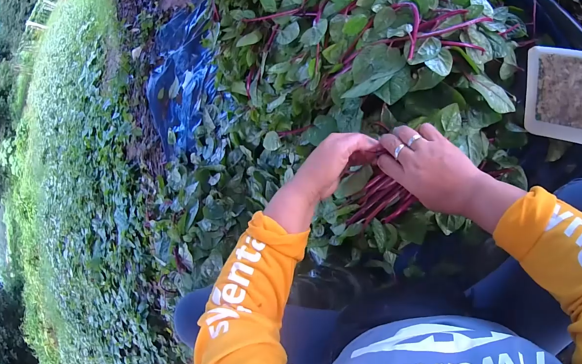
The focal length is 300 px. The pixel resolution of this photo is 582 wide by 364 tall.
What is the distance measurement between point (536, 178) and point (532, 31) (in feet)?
1.200

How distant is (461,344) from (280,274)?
235mm

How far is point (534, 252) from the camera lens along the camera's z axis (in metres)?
0.238

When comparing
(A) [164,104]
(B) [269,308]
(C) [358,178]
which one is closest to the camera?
(B) [269,308]

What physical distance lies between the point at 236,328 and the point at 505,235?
1.082ft

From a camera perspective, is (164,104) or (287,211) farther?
(164,104)

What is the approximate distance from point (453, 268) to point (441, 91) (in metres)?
0.415

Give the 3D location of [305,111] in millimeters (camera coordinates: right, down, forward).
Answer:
(29, -154, 645)

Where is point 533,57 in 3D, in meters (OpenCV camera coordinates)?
(0.491, -0.277, 0.436)

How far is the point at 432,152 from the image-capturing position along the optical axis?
0.339 metres

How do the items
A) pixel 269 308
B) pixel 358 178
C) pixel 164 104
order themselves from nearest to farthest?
pixel 269 308
pixel 358 178
pixel 164 104

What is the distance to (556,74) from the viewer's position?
1.295ft

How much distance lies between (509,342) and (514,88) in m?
0.636

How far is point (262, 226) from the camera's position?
0.377m

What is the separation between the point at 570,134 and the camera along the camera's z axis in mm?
402

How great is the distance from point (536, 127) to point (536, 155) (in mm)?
73

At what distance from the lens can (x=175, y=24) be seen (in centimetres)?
138.2

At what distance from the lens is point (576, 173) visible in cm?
44.3

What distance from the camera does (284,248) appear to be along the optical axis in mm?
376

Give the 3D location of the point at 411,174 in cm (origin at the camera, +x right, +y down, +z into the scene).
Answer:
(14.9, -1.0, 35.2)

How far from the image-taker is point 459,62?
1.398 feet

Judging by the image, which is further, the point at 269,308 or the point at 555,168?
the point at 555,168

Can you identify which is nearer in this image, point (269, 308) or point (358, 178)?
point (269, 308)
